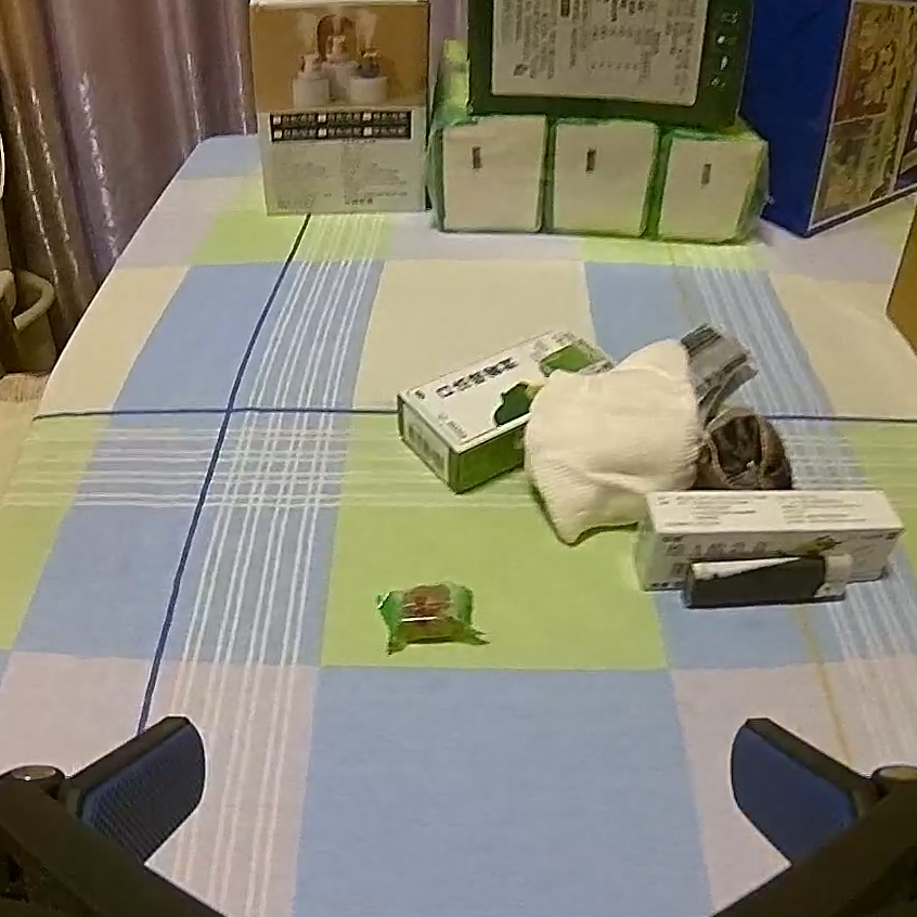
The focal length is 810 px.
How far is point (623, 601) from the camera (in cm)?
36.1
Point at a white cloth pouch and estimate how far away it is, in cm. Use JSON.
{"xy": [617, 443], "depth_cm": 37.3}
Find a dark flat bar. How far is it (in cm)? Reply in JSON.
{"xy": [763, 584], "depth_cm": 35.2}
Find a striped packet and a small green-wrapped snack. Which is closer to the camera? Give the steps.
Striped packet: at (713, 361), depth: about 45.4 cm
Small green-wrapped snack: at (429, 614), depth: about 33.7 cm
Comparison: 33.7 < 45.4
Closer to the camera: small green-wrapped snack
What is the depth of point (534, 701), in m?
0.32
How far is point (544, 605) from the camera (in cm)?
35.8
